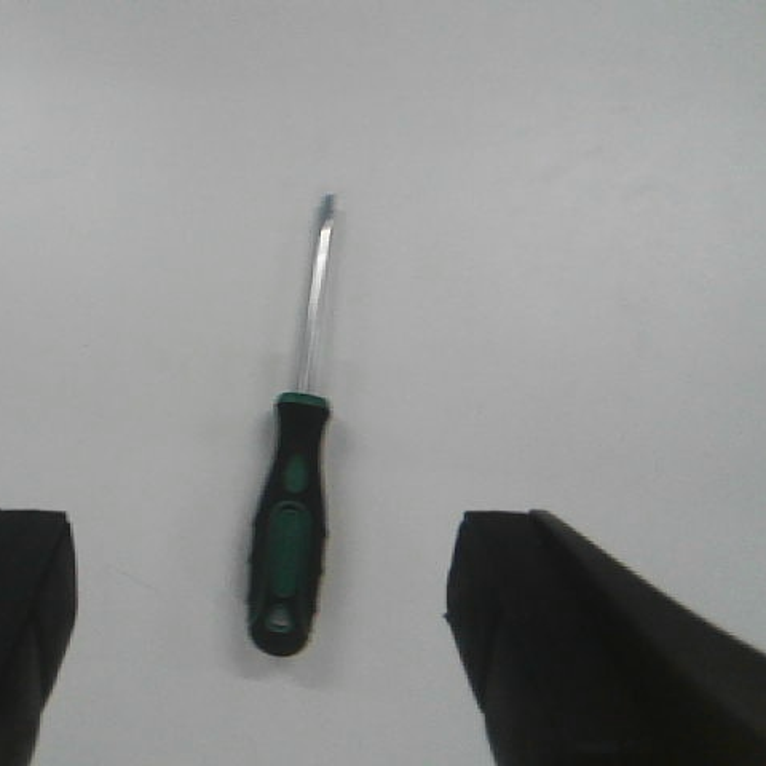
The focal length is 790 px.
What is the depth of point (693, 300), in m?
0.377
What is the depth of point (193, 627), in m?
0.352
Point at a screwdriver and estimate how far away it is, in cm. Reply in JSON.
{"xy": [289, 527], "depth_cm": 33.2}
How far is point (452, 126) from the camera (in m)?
0.404
